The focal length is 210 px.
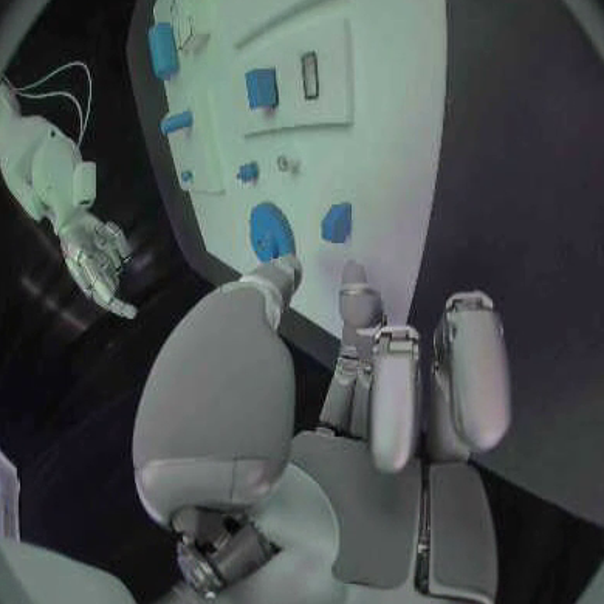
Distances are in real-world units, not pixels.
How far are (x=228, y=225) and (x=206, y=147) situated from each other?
9.6 cm

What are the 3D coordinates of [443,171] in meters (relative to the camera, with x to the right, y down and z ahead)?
(0.076, -0.058, 0.091)

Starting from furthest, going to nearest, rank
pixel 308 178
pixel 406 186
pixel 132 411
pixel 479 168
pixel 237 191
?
pixel 132 411, pixel 237 191, pixel 308 178, pixel 406 186, pixel 479 168

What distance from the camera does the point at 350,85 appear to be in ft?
0.317

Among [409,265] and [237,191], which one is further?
[237,191]

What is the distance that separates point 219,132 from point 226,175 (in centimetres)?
4.3

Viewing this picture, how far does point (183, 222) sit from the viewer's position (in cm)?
45.8

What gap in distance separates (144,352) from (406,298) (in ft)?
4.153

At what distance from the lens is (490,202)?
3.13 inches

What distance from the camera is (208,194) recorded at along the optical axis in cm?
28.7

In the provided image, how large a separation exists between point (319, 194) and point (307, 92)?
62 millimetres

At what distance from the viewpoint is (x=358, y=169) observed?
124 mm

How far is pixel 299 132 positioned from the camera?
13.8 centimetres

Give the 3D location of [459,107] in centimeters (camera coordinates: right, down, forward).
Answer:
(7.6, -7.9, 6.9)

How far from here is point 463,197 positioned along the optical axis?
89mm

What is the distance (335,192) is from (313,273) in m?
0.075

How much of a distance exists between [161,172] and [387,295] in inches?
22.03

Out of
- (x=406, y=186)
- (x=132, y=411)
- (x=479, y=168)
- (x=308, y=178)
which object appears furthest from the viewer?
(x=132, y=411)

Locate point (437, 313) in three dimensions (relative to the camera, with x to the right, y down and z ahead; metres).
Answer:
(0.098, 0.006, 0.133)

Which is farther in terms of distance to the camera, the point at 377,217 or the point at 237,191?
the point at 237,191

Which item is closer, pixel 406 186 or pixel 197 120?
pixel 406 186

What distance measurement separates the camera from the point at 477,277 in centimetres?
10.2

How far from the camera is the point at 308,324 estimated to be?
0.268m
